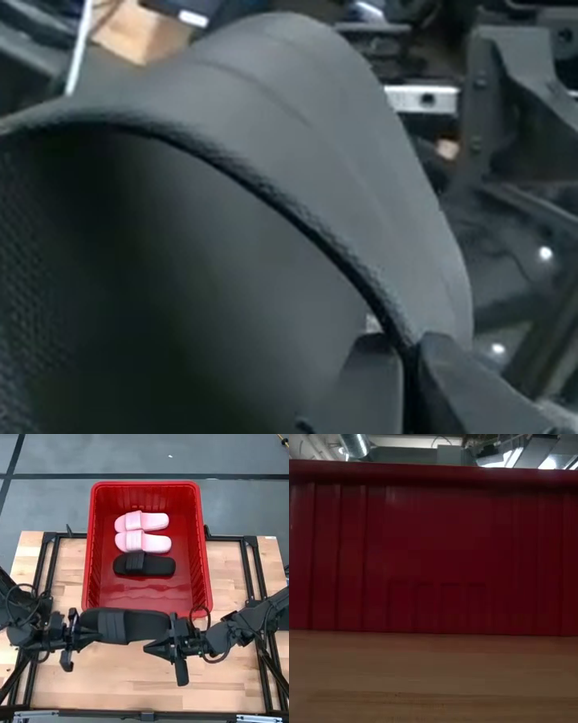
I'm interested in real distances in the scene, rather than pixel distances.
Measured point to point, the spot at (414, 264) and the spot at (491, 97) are 16.9cm apart.
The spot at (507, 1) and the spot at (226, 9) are 85.2cm apart.
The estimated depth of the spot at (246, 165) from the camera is 9.9cm.
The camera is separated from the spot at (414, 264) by 11.6cm.
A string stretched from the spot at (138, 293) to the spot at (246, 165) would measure 6.4cm.
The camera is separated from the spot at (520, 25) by 27.9cm.
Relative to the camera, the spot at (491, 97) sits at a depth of 26.8cm.
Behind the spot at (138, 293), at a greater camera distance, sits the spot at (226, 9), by 93.6cm.
